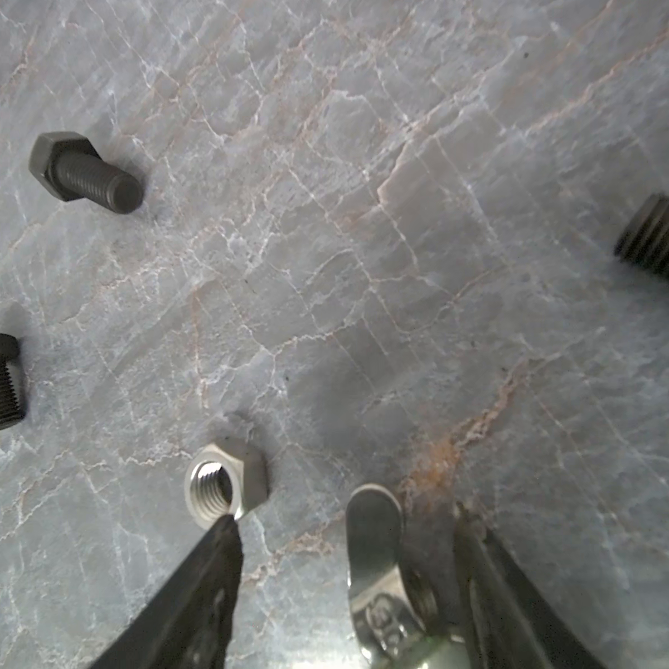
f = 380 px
Q1. When the silver hex nut at column 227, row 481 is pulled away from the silver wing nut at column 374, row 551, which side of the silver hex nut at column 227, row 481 goes first, left or right? Answer in JSON.
A1. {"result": "left"}

Q2. If this photo were rotated 90 degrees counterclockwise, would the silver hex nut at column 227, row 481 be above or below the silver wing nut at column 374, row 551? Answer in JSON.
A2. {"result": "below"}

